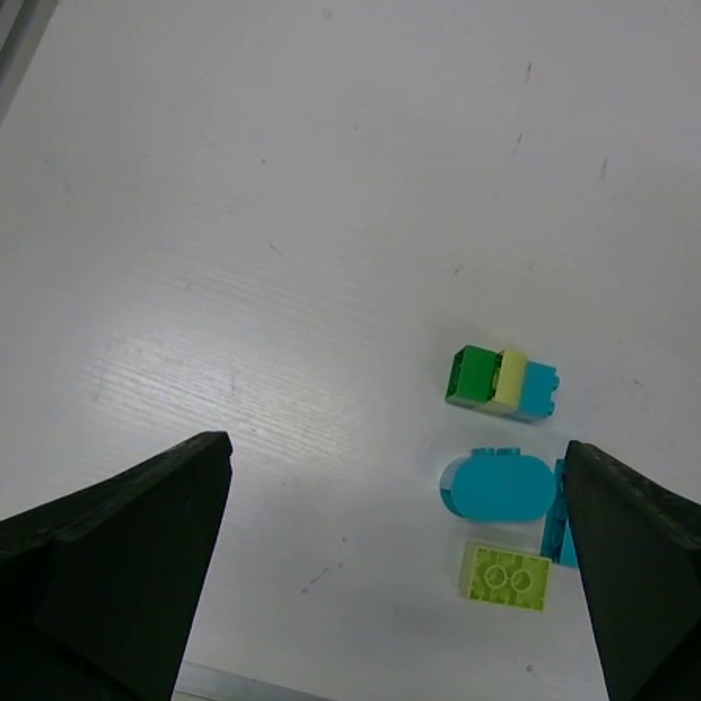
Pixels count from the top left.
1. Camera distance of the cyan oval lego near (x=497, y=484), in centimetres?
35.4 cm.
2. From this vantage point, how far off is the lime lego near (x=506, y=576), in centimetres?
35.9 cm, roughly.
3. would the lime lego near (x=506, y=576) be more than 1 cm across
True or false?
True.
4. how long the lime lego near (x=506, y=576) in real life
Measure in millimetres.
I make the lime lego near (x=506, y=576) about 51 mm.
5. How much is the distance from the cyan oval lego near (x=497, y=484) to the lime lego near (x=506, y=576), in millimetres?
They're about 55 mm apart.
